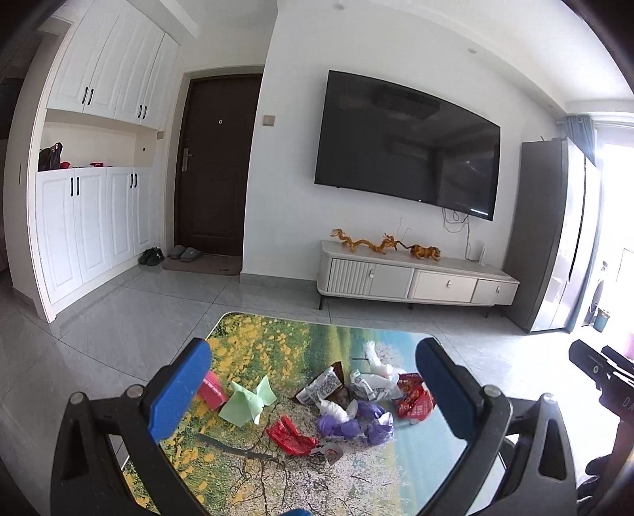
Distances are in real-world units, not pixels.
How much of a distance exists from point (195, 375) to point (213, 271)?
2105mm

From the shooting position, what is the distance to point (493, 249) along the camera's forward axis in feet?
6.094

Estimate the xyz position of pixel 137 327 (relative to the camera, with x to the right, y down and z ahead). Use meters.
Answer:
(-1.022, 0.346, 1.112)

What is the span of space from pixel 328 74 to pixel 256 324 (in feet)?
5.596

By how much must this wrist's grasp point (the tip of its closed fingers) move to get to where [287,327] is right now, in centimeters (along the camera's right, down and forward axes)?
(-6.5, 11.4, 45.9)

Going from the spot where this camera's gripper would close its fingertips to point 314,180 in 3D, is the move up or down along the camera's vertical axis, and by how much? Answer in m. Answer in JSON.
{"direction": "up", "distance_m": 0.646}

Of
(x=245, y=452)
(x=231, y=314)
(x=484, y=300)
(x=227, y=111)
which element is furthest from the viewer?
(x=227, y=111)

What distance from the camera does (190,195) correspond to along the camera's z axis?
2259mm

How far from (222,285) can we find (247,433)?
5.356 ft

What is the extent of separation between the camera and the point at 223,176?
7.195 ft

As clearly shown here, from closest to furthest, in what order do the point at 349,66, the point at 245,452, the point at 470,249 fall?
the point at 245,452
the point at 349,66
the point at 470,249

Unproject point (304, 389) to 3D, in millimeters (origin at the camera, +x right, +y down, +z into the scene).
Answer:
(-15, 204, 372)

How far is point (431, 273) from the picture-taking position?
158.6 cm

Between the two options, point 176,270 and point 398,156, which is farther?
point 176,270

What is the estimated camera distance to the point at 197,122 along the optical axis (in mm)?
2022

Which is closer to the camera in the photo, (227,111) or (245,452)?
(245,452)

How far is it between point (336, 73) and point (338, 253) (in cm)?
131.0

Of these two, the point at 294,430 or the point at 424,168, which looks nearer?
the point at 294,430

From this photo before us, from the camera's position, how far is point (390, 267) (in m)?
1.561

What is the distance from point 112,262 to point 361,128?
7.342ft

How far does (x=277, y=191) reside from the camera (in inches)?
66.05

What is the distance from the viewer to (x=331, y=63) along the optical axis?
1365 mm

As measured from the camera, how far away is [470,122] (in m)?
1.423

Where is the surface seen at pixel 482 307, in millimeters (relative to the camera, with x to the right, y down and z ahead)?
(1626, 383, 1908)

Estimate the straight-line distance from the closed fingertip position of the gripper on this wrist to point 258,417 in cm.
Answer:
26.1

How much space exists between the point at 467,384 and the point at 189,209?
270.8 centimetres

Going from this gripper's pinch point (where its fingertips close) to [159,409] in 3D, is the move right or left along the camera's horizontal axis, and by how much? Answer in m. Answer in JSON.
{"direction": "left", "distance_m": 0.051}
